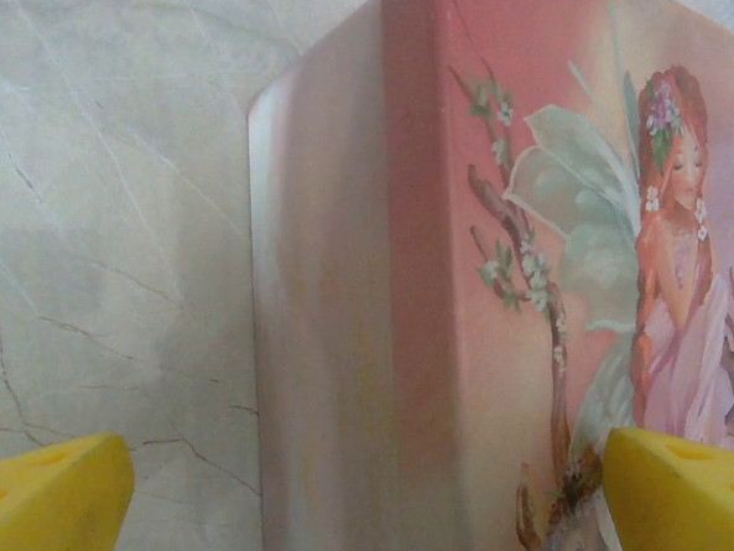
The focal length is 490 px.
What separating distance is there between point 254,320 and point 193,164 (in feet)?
0.153

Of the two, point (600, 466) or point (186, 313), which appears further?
point (186, 313)

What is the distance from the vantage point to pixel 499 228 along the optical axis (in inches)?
3.04

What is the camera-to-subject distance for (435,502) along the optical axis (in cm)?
7.4

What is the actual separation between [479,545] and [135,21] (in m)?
0.139

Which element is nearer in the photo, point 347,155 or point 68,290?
point 347,155

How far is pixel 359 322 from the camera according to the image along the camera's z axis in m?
0.093

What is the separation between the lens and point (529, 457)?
3.09 inches

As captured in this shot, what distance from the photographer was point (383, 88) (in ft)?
0.278

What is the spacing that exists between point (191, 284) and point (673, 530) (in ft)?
0.380

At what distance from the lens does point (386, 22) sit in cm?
8.2

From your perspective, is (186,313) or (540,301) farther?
(186,313)

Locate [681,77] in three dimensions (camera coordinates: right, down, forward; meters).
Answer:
(0.073, -0.046, 0.113)

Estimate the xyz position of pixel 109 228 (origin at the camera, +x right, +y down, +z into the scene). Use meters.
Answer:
(-0.064, -0.012, 0.120)

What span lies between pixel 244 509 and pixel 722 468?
4.60 inches

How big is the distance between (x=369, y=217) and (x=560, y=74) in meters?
0.043

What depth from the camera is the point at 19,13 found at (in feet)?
0.358

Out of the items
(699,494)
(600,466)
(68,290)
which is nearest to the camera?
(699,494)

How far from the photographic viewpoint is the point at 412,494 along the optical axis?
78 millimetres

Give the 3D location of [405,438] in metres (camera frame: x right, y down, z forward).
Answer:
(0.006, 0.027, 0.079)

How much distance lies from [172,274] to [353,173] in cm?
6.3

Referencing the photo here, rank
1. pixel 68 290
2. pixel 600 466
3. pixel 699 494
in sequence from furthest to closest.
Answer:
pixel 68 290 → pixel 600 466 → pixel 699 494

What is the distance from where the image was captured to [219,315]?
135 millimetres
